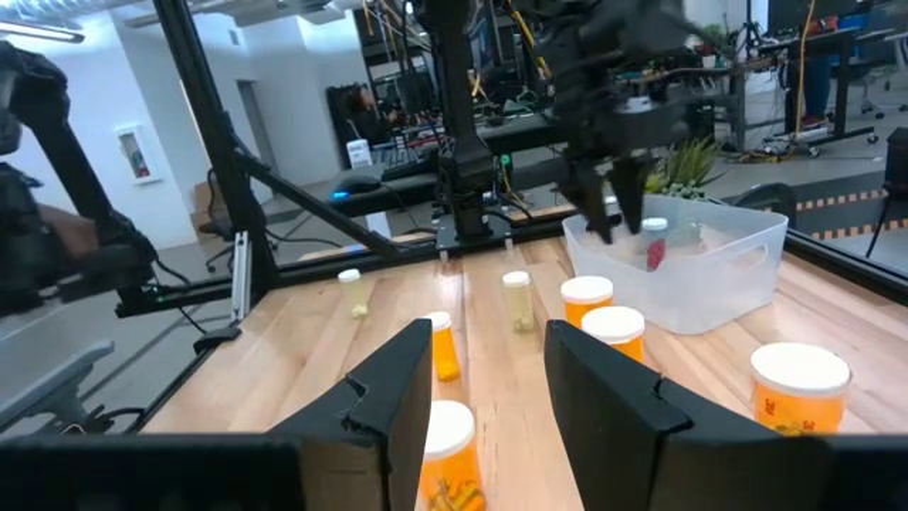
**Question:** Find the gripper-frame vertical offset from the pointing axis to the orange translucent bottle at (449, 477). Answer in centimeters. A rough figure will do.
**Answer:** down by 16 cm

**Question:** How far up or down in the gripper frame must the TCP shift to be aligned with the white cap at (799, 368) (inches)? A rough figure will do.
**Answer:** down by 4 in

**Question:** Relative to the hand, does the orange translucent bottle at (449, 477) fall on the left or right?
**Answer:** left

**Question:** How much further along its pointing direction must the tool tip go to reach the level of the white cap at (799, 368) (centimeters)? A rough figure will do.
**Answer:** roughly 12 cm

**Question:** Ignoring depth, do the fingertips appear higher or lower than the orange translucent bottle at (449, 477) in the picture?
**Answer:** higher

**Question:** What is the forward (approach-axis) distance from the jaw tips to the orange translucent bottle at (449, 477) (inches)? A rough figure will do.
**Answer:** roughly 4 in

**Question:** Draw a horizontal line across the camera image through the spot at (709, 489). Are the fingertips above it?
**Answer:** yes

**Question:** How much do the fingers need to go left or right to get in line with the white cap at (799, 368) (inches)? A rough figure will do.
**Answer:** right by 7 in

